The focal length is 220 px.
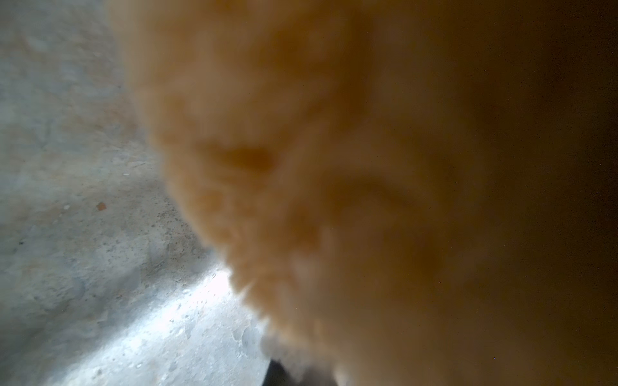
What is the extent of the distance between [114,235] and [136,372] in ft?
0.235

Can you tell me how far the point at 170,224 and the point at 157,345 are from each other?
0.216 ft

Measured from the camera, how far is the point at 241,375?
16.4 cm

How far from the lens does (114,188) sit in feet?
0.372

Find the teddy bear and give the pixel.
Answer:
(334, 167)

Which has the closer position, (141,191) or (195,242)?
(141,191)

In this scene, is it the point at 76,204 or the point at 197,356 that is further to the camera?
the point at 197,356

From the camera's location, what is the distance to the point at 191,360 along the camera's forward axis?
0.139 meters

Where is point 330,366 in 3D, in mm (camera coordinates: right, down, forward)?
(13, 60, 85)

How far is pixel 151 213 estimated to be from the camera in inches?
4.91

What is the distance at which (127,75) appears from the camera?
0.118 metres

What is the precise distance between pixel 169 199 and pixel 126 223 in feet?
0.080

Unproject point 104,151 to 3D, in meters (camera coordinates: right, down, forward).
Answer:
(-0.099, -0.026, 0.110)

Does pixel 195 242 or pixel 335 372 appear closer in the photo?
pixel 335 372

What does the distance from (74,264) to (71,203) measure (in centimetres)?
2.7

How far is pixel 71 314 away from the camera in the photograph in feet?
0.330

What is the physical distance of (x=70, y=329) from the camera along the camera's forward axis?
0.329ft

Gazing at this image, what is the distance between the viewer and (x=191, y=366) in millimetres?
138
